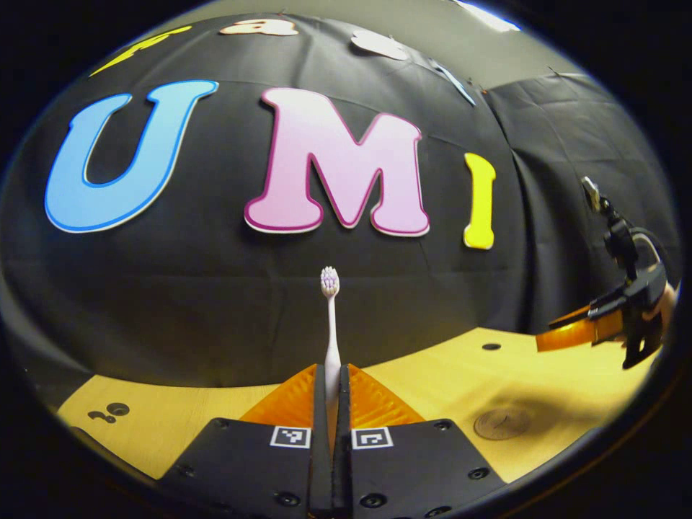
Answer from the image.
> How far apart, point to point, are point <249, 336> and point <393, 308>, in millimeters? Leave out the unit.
274
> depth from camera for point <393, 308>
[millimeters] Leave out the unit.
438
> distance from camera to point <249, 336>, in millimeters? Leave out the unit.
319
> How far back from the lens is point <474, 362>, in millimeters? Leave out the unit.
411
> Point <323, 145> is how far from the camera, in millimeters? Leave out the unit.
347
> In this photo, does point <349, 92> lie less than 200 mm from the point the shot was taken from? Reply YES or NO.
NO
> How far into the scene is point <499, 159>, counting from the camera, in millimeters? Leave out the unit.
636
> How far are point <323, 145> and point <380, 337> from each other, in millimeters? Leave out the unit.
419
